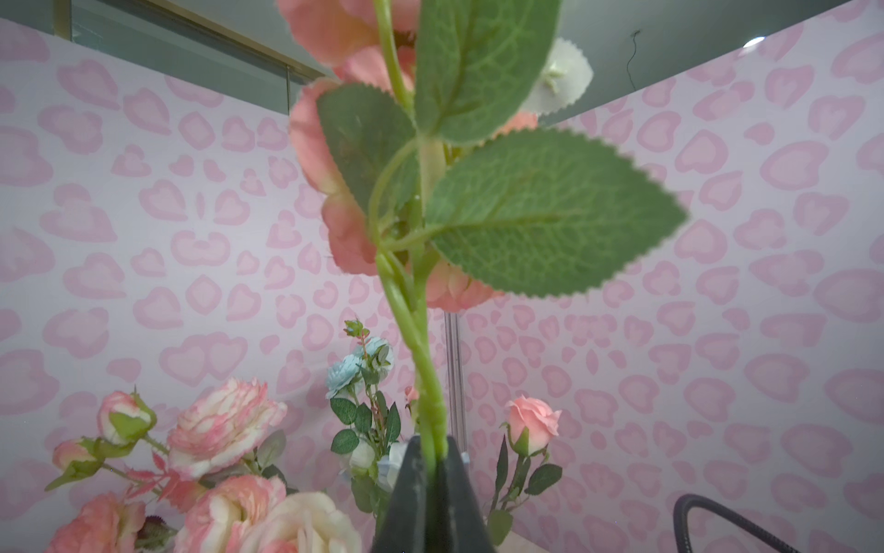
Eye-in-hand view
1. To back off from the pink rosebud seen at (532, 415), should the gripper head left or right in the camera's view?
Left.
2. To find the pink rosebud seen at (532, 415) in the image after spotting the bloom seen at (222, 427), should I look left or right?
Right.
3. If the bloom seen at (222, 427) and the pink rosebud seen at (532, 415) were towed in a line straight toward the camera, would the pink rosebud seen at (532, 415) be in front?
No.
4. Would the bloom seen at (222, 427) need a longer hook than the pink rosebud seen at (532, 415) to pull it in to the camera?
No.
